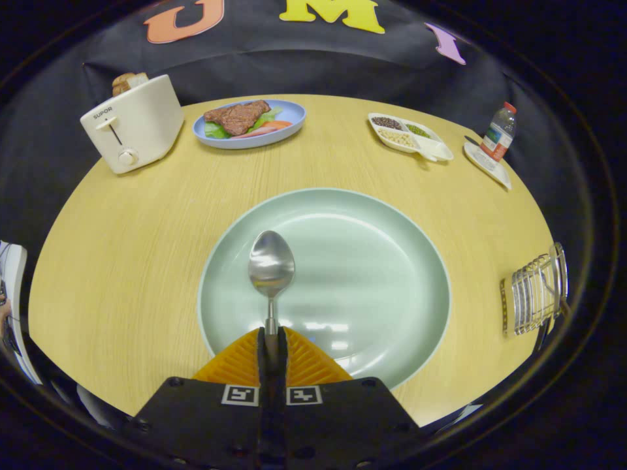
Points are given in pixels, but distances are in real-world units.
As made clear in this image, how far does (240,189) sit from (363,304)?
0.644ft

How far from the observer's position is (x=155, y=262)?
0.164m

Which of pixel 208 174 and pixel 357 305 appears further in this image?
pixel 208 174

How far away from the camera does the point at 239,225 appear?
17.0cm

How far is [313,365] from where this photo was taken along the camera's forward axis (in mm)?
89

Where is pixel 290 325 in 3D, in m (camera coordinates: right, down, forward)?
(-0.016, 0.080, 0.148)

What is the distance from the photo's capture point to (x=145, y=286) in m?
0.146

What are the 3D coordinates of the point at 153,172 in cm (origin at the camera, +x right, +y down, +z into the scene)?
(-25.1, -12.2, 25.0)

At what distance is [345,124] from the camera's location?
0.371 metres

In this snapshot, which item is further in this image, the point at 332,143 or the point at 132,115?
the point at 332,143

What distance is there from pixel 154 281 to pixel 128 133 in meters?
0.242

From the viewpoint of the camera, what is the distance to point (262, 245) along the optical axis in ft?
0.571

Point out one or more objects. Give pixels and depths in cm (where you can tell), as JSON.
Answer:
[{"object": "holder", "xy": [535, 294]}, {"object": "toaster", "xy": [134, 124], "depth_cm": 16.3}, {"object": "bottle", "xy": [498, 133]}, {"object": "snack tray", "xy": [409, 135], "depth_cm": 33.8}, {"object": "table", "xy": [130, 260], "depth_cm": 15.9}, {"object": "spoon", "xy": [271, 266], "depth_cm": 16.4}]

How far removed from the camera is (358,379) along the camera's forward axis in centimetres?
6.7

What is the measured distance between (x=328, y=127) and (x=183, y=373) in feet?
1.514

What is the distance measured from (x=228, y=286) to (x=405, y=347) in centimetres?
16.0

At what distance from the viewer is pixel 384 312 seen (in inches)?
6.33
